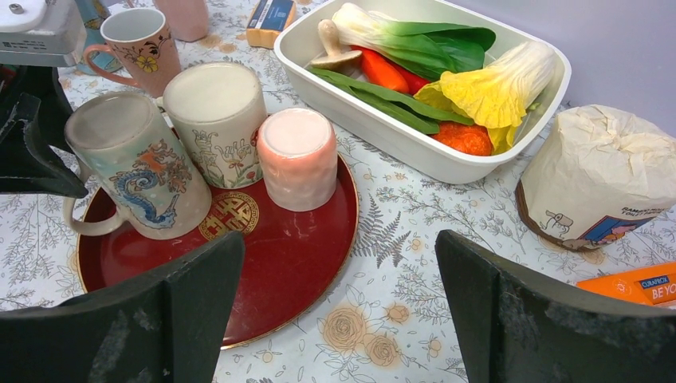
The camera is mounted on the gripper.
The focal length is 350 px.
From the spot where the gripper fingertips meet, where is the mug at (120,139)? I want three numbers in cm, along the camera axes x right, y down, z forward.
-18.2, -6.5, 13.4
